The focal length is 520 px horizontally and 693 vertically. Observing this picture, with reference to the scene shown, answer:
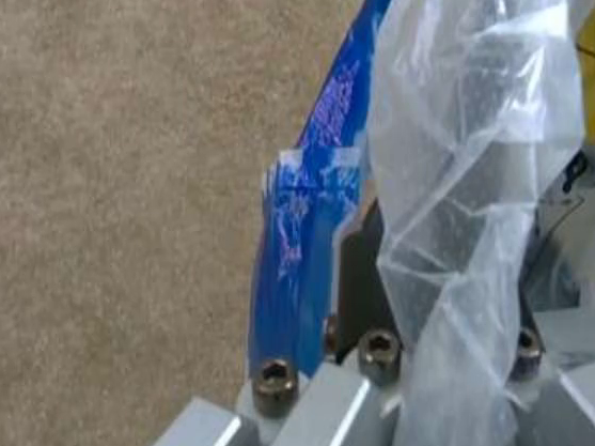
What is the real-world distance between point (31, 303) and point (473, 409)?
369mm

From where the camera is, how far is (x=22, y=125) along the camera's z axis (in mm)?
411

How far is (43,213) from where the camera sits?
0.400 meters

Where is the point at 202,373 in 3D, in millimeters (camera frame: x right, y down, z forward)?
(-69, 83, 391)

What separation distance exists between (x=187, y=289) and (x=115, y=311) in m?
0.051

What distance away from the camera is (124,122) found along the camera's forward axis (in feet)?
1.379

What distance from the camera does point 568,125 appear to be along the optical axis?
0.302 feet

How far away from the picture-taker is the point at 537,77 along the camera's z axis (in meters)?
0.089

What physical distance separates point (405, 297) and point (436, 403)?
1.8cm

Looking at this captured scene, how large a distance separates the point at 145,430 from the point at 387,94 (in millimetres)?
323

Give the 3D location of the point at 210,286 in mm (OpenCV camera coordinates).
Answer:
(-64, 36, 404)

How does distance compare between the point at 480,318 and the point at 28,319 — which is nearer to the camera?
the point at 480,318

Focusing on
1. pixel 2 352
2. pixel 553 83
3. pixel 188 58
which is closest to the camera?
pixel 553 83

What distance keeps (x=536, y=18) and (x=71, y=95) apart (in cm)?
39.7

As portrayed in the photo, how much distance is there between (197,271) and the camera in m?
0.405

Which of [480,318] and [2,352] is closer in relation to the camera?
[480,318]

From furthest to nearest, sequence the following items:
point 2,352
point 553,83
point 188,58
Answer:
point 188,58, point 2,352, point 553,83

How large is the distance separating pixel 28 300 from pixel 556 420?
1.257 ft

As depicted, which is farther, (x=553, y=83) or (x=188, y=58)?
(x=188, y=58)

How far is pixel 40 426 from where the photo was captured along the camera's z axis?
1.221 feet

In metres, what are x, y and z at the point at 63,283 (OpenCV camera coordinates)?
(-0.166, 0.033, 0.393)

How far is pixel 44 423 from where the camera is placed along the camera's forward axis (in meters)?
0.373

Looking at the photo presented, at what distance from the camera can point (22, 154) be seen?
0.407 m
